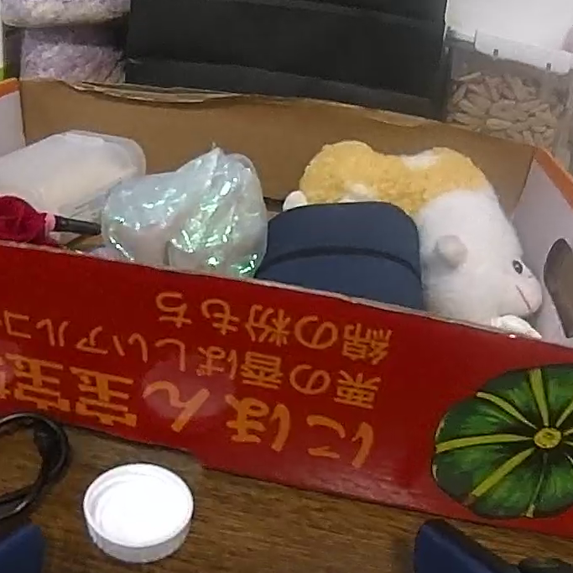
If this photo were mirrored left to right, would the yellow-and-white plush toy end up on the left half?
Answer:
Yes.
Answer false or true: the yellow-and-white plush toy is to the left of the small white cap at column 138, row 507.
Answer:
False.
